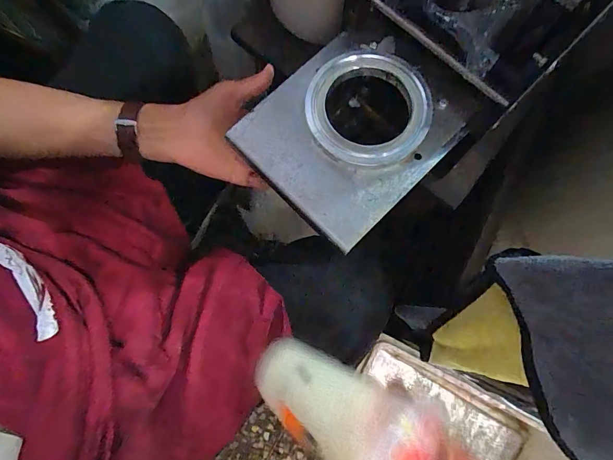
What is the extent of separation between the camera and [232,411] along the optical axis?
0.389 m

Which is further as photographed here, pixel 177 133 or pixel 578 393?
pixel 177 133

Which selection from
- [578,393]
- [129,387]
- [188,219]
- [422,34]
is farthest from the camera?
[188,219]

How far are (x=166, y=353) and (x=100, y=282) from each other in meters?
0.108

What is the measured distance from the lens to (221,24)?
2.660 feet

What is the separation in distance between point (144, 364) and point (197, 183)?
0.246 m

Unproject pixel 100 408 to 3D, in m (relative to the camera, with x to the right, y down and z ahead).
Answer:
(-0.219, 0.190, 0.389)

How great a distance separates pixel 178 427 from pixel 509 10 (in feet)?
1.606

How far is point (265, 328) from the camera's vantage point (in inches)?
14.86

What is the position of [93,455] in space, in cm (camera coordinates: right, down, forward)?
(-22.3, 23.5, 38.1)

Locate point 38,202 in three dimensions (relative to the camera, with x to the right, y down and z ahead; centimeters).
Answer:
(-31.1, -3.2, 42.4)

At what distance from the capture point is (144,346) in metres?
0.396

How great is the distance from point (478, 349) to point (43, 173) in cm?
49.4

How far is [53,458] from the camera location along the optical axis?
1.231 ft

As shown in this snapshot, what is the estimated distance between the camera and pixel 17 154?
0.413 metres

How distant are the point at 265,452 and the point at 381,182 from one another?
28.49 inches

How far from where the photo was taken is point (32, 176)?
1.380 feet

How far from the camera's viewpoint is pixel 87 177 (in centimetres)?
43.0

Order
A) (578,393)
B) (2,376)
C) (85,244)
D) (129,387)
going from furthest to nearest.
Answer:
(85,244) → (129,387) → (2,376) → (578,393)

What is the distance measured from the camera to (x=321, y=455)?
0.732ft

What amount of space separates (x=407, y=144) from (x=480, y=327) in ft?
0.602

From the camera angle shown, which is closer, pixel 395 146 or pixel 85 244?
pixel 395 146

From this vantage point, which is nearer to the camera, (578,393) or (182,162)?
(578,393)
